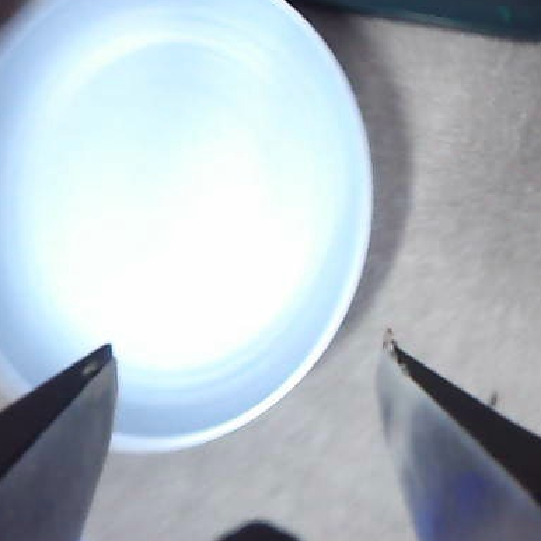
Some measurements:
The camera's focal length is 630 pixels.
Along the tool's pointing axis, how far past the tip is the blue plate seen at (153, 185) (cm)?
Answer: around 15.8 cm
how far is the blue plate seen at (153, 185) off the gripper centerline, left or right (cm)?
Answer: left: 4.2 cm
